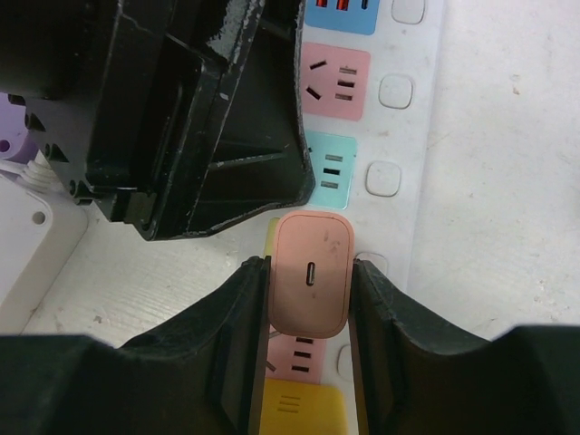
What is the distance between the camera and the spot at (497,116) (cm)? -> Around 20.7 cm
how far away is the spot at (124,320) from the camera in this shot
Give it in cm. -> Around 21.1 cm
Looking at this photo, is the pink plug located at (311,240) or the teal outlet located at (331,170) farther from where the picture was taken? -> The teal outlet
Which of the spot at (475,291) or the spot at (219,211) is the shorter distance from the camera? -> The spot at (219,211)
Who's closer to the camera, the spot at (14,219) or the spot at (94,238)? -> The spot at (14,219)
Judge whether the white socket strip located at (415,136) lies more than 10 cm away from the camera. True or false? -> True
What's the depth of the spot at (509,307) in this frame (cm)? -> Around 20.1 cm
